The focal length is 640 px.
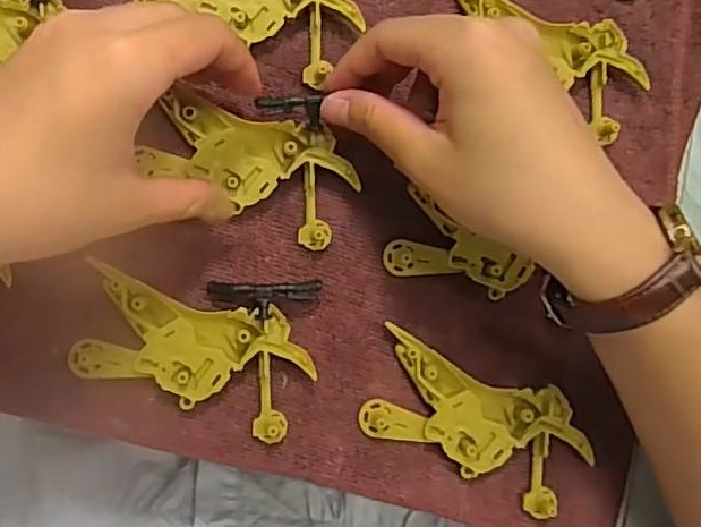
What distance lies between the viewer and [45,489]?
34.5 cm

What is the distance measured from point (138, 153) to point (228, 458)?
0.458 ft

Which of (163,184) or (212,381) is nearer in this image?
(163,184)

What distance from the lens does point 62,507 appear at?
340 millimetres

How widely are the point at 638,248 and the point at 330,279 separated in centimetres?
12.7

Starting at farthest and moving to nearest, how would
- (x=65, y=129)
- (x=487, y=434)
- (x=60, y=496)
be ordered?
(x=60, y=496) → (x=487, y=434) → (x=65, y=129)

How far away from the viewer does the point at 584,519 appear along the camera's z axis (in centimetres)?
31.8

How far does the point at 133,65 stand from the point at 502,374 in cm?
21.7

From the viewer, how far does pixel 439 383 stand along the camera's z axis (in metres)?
0.30

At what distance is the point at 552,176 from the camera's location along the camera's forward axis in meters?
0.21

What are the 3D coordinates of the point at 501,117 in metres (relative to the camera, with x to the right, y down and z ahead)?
(0.049, -0.048, 0.211)

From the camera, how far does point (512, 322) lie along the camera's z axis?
30.7 cm

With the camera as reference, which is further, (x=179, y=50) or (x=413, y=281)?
(x=413, y=281)

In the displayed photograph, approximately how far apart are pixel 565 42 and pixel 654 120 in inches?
2.35

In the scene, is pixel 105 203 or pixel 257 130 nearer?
pixel 105 203

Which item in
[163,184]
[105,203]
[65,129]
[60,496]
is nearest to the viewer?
[65,129]

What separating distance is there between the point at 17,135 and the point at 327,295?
155 millimetres

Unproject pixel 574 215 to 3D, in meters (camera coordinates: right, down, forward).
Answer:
(0.072, -0.016, 0.214)

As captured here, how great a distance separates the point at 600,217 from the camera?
0.22 metres

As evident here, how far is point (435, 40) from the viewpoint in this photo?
213mm

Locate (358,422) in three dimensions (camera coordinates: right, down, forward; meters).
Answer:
(0.002, 0.070, 0.293)

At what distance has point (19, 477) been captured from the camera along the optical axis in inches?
13.81

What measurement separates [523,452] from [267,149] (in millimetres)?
181
